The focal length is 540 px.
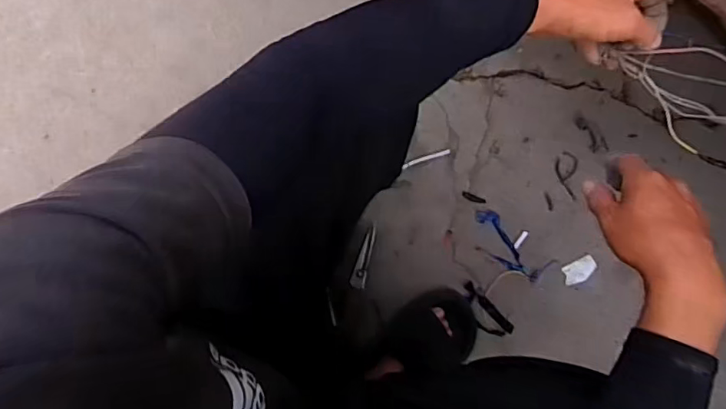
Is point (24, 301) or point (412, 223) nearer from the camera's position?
point (24, 301)

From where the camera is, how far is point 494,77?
894 mm

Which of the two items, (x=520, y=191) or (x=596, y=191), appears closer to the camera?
(x=596, y=191)

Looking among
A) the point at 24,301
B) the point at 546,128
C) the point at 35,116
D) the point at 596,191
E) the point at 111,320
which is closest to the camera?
the point at 24,301

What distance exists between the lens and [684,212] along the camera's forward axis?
438 mm

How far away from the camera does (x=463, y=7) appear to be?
1.351 feet

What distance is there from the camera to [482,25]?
0.43 metres

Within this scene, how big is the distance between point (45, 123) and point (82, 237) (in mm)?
723

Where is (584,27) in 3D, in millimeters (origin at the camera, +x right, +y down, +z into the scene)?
(181, -145, 453)

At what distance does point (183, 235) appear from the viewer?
0.799 feet

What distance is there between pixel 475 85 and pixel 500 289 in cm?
33.4

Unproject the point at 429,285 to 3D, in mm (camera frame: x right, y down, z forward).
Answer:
(107, 131, 872)

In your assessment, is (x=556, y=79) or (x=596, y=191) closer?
(x=596, y=191)

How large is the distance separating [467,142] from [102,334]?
0.75 m

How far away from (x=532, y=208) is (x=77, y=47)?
0.76 meters

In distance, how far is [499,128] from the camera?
889mm

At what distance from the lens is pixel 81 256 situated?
202 millimetres

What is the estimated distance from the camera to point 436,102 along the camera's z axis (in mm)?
875

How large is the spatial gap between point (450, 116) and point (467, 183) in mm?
112

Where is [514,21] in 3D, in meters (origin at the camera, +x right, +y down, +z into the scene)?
(0.120, -0.145, 0.436)

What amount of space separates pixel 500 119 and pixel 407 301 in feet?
1.08

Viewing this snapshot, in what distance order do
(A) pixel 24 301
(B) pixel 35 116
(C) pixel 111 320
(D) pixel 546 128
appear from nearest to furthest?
1. (A) pixel 24 301
2. (C) pixel 111 320
3. (B) pixel 35 116
4. (D) pixel 546 128

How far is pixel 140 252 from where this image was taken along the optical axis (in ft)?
0.72
